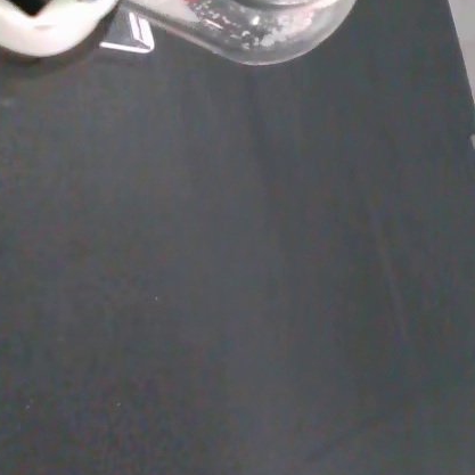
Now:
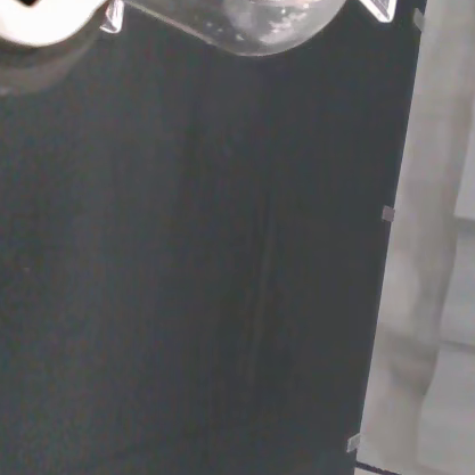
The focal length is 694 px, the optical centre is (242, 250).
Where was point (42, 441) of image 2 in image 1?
[234, 459]
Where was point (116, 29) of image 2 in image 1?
[149, 48]
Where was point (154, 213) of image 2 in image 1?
[251, 210]
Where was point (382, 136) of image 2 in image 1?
[439, 67]
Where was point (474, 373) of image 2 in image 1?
out of view
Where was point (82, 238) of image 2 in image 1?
[195, 254]
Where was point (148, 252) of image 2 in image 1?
[260, 248]
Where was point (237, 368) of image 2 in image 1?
[391, 338]
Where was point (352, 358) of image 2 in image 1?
out of view
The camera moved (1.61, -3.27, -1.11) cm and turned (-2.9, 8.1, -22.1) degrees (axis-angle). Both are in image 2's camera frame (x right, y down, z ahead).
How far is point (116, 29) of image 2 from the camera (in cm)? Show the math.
In image 1: (149, 48)
Lens distortion: small
Corrected for the turn = (149, 48) rotated by (2.9, -8.1, 22.1) degrees = (141, -35)
Parallax in y = -35 − 29 = -64 px
Pixels from centre = -35 − 250 = -285 px
Depth = (focal length × move down − pixels from centre × move ahead) / parallax = (694 × (-3.27) − (-285) × (-1.11)) / (-64) = (-2269.38 − 316.35) / (-64) = -2585.73 / (-64) = 40.4 cm
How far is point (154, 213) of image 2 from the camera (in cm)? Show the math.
In image 1: (251, 210)
Lens distortion: small
Corrected for the turn = (251, 210) rotated by (2.9, -8.1, 22.1) degrees = (176, 163)
Parallax in y = 163 − 213 = -50 px
Pixels from centre = 163 − 250 = -87 px
Depth = (focal length × move down − pixels from centre × move ahead) / parallax = (694 × (-3.27) − (-87) × (-1.11)) / (-50) = (-2269.38 − 96.57) / (-50) = -2365.95 / (-50) = 47.3 cm
